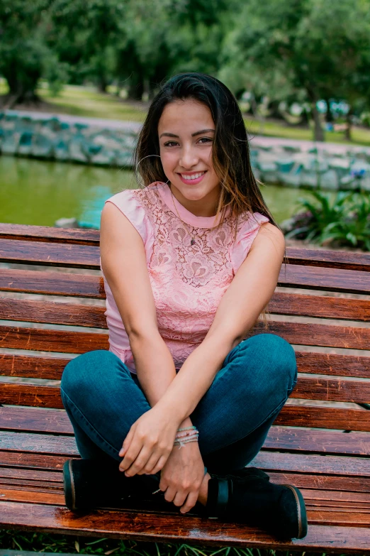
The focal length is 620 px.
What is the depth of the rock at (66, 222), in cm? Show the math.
Edges: (54, 223), (78, 223)
Physical size: about 24.8 cm
Size in pixels = 78 - 54 = 24 px
Depth = focal length * physical size / size in pixels = 620 * 24.8 / 24 = 640.7 cm
